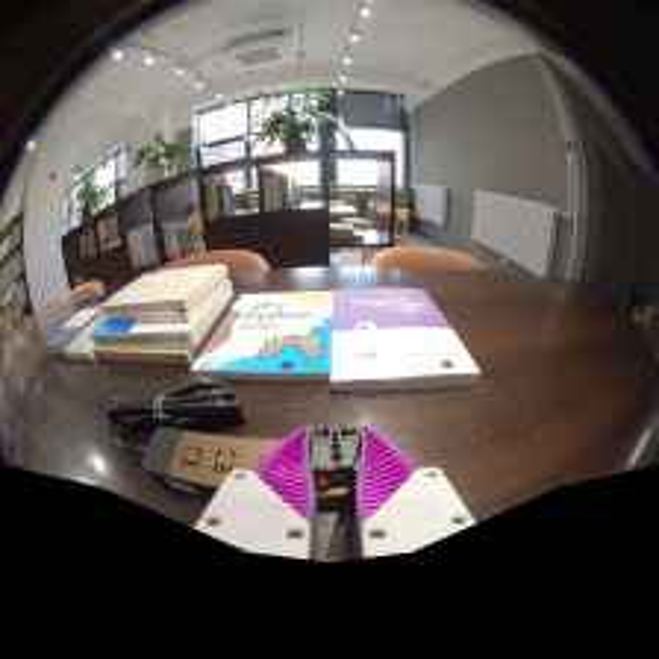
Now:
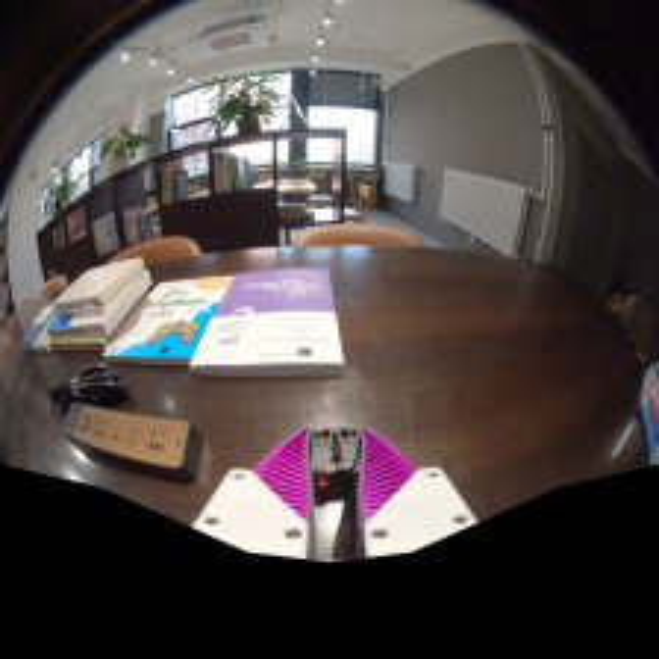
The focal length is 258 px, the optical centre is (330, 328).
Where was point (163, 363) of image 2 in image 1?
[288, 379]
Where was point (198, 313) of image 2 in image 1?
[312, 327]
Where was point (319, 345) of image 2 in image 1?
[456, 359]
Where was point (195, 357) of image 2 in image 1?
[333, 372]
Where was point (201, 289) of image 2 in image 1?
[301, 303]
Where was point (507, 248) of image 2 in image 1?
[539, 268]
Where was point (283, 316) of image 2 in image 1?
[409, 332]
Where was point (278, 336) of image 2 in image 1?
[414, 351]
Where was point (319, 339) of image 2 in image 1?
[453, 354]
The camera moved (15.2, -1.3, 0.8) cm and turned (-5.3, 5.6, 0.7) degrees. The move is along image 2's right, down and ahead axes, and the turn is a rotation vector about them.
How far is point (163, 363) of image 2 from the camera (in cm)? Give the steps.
In image 1: (288, 379)
Lens distortion: too large to triangulate
Estimated depth ≈ 30.9 cm
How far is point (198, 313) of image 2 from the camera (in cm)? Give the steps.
In image 1: (312, 327)
Lens distortion: too large to triangulate
Estimated depth ≈ 39.3 cm
